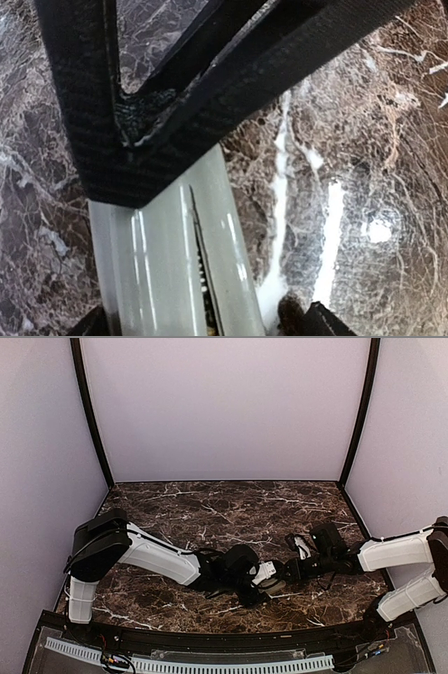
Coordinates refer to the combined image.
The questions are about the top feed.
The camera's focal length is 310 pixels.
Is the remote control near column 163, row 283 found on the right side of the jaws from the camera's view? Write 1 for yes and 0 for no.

0

